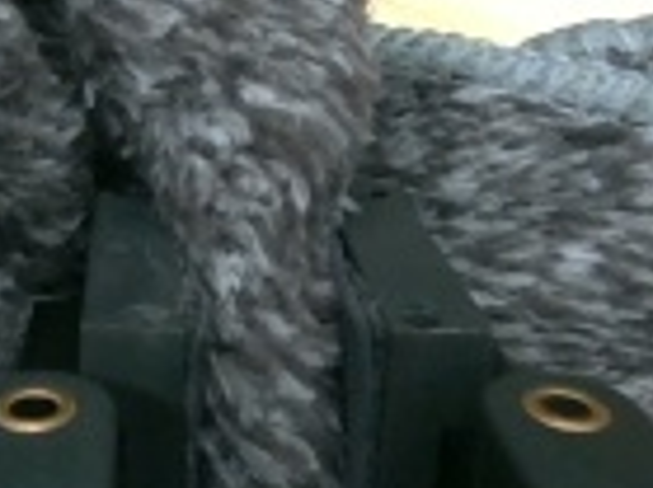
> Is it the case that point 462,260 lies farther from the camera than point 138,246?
yes
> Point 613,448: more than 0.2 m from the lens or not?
no
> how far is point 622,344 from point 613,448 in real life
0.040 m
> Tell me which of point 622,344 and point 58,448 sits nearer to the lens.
point 58,448
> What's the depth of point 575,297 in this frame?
0.111 m
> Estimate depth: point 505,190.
0.116 m
